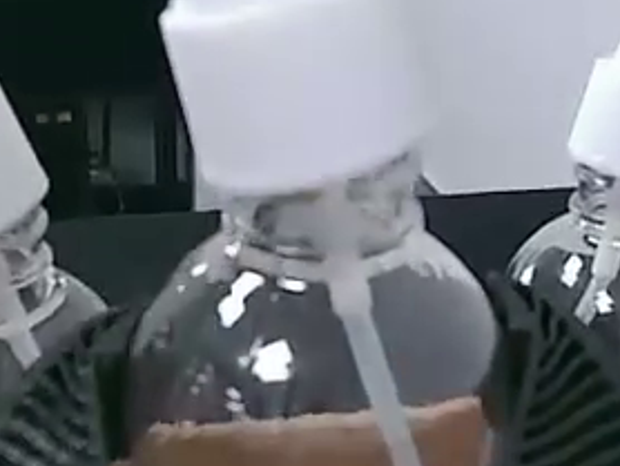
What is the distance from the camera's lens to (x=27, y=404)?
0.345 ft

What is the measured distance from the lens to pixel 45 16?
5.574ft

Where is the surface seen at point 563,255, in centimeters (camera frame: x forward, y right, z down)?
(16.9, 4.2, 0.4)

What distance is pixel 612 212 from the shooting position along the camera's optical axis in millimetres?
160

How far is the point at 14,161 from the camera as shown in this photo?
0.450ft

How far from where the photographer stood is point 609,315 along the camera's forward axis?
16.4 centimetres

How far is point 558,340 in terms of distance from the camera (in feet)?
0.371

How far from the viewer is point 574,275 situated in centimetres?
16.6

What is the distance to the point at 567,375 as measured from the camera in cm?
10.7

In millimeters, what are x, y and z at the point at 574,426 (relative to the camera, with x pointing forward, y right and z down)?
(100, 26, 19)

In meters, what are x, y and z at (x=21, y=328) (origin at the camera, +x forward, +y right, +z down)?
(0.145, -0.040, 0.013)

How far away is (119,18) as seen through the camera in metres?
1.737
